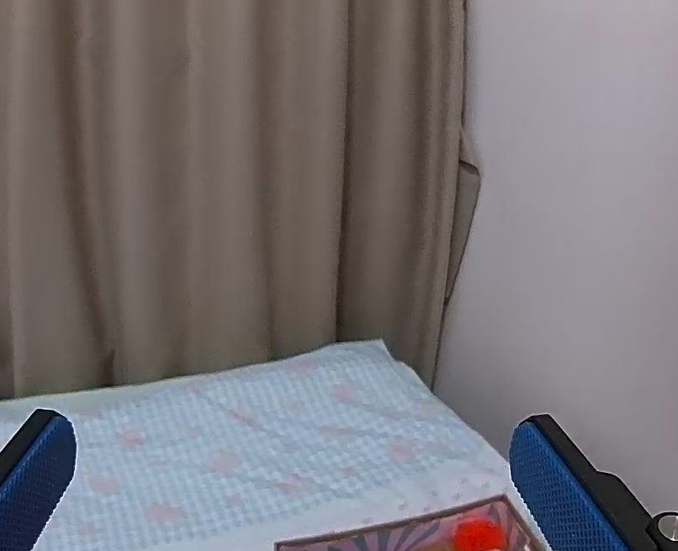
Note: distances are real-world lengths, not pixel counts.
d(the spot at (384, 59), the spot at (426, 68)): 9.1cm.
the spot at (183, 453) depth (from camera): 82.3cm.
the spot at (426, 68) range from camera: 95.5cm.
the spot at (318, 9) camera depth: 82.7cm.
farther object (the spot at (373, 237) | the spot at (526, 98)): The spot at (373, 237).
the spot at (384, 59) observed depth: 92.4cm.
